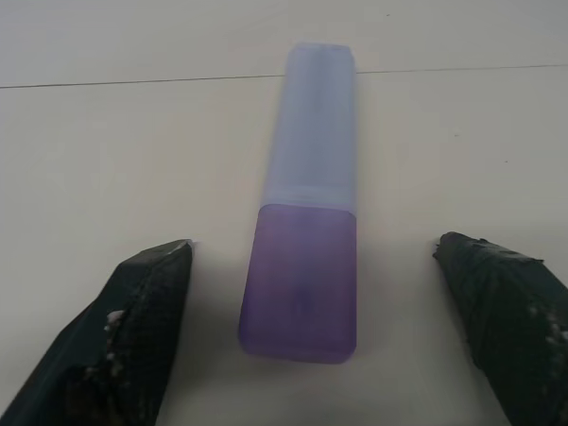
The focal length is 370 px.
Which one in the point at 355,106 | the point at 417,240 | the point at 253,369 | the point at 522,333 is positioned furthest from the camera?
the point at 355,106

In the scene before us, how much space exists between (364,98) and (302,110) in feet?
0.124

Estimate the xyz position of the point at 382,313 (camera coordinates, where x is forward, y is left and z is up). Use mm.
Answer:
(95, -25, -26)

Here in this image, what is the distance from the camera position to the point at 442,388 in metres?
0.084

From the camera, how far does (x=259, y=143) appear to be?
12.9 cm

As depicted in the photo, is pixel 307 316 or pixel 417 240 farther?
pixel 417 240

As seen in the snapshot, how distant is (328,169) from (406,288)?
39 mm

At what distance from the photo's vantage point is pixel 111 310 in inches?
2.51

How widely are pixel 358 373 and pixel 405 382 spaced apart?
11mm

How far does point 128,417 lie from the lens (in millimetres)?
62

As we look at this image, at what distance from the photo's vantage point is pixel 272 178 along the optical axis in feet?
0.341

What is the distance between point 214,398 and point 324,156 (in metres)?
0.069

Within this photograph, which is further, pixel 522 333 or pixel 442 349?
pixel 442 349

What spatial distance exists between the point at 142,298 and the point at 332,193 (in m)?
0.054

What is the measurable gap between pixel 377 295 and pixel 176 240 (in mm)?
55

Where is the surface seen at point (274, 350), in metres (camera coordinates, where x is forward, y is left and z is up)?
(0.079, 0.002, -0.029)

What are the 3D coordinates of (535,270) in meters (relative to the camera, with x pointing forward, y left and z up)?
(0.069, -0.048, -0.011)

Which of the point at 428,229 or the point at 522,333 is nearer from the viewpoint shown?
the point at 522,333

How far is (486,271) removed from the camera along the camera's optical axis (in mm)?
76

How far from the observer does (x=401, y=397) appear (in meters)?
0.083

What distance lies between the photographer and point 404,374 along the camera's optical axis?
86 millimetres

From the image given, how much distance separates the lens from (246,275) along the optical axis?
0.334 ft

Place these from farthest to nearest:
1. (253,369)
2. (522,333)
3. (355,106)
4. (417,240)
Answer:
(355,106), (417,240), (253,369), (522,333)
